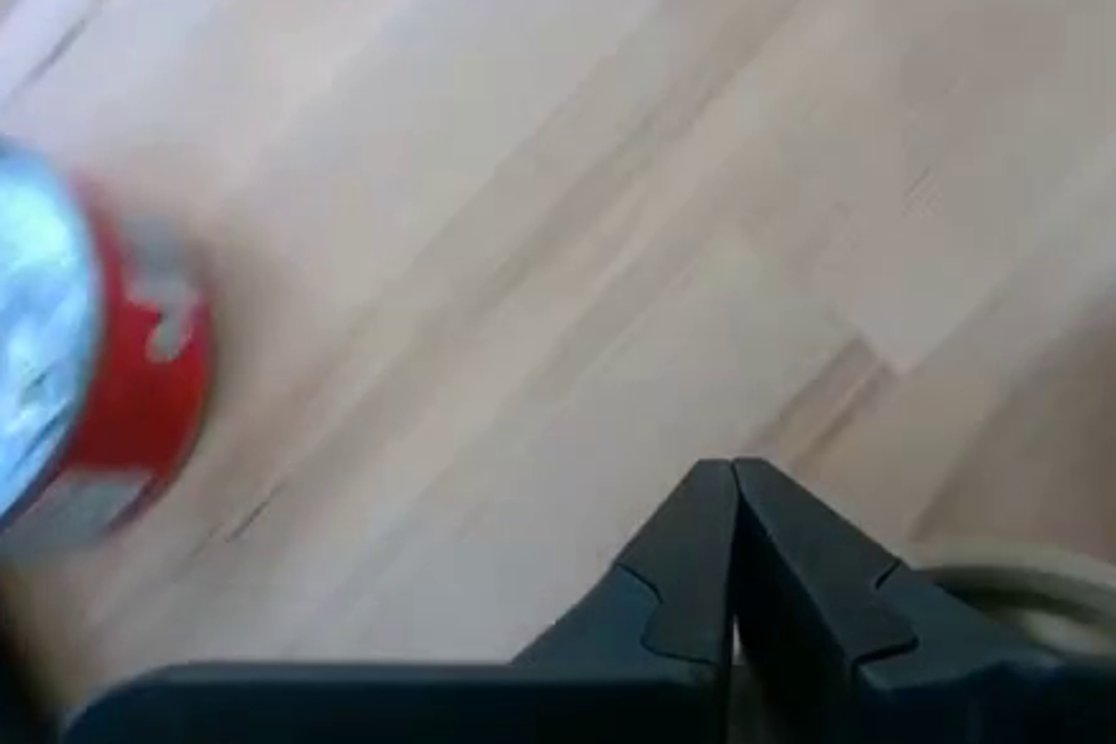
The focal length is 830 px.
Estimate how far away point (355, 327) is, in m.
0.17
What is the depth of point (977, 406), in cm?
14.3
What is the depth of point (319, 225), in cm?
17.9
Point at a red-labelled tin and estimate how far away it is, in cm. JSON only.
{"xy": [26, 309], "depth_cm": 15.1}
